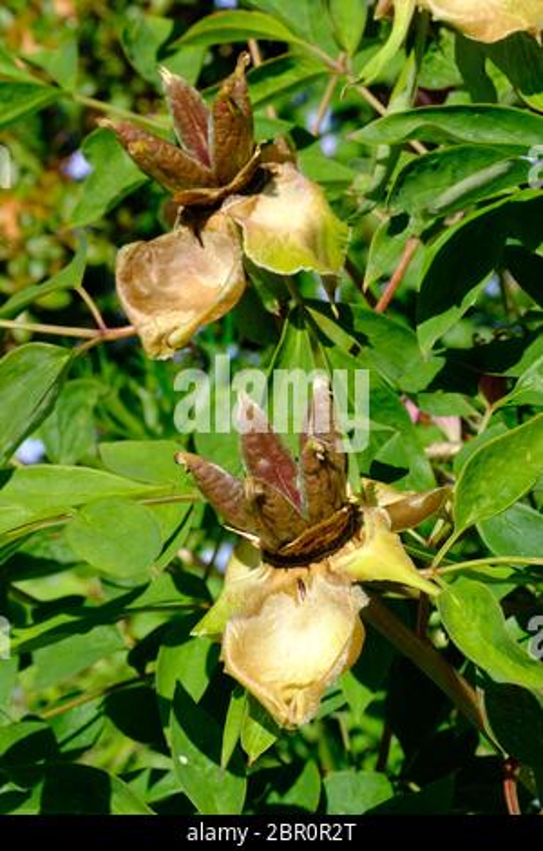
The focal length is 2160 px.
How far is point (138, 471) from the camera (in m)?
0.569
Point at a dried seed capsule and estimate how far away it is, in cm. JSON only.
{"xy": [323, 458], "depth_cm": 48.0}
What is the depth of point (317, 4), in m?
0.631
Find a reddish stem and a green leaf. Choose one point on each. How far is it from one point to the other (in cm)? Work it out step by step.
Reddish stem: at (397, 276), depth ≈ 60.7 cm
Green leaf: at (457, 178), depth ≈ 51.5 cm
Offset across the image ≈ 1.9 cm
Depth offset = 60.7 − 51.5 = 9.2 cm
Straight-line distance = √(offset across the image² + depth offset²) = √(1.9² + 9.2²) = 9.4 cm
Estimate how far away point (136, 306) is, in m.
0.517
